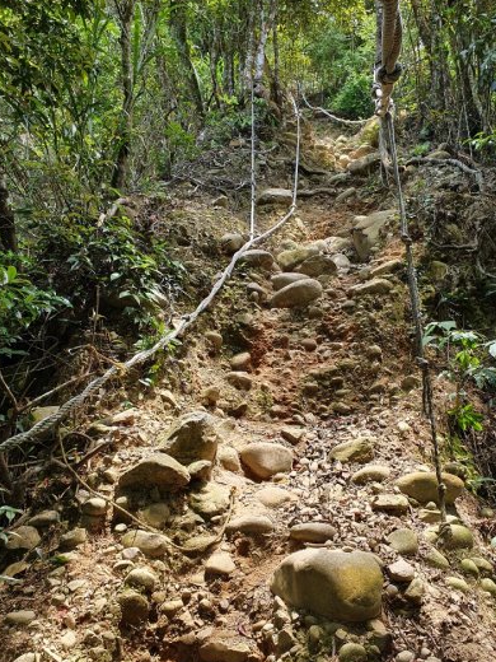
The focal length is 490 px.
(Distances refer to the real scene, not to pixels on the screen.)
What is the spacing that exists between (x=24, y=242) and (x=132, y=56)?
177 cm

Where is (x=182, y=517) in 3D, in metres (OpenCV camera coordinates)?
(-0.27, 0.76, 1.96)

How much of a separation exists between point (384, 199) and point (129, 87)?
244 centimetres

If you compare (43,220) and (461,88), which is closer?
(43,220)

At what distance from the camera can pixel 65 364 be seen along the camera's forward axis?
2.52m

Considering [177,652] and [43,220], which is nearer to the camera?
[177,652]

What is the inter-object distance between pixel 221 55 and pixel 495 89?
525cm

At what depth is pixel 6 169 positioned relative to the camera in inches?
108

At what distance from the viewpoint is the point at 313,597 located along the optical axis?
1.46 meters

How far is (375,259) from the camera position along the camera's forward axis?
3.74 m

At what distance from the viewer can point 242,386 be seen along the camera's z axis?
2924mm

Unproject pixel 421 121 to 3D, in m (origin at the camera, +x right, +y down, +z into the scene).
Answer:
(2.01, -2.41, 5.65)

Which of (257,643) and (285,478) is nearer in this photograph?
(257,643)

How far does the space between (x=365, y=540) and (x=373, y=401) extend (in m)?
1.06

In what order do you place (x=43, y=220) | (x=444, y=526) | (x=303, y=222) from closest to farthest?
(x=444, y=526) → (x=43, y=220) → (x=303, y=222)

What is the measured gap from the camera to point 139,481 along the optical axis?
2.01 m

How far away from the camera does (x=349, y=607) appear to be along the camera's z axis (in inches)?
55.6

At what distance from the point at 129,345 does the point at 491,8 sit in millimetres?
4066

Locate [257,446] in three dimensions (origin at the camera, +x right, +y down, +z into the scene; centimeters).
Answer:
(5, 57, 237)

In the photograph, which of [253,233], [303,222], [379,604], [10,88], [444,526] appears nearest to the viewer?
[379,604]

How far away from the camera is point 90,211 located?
2828mm

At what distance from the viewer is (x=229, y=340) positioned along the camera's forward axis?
327cm

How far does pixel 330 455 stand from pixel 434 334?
3.88 ft
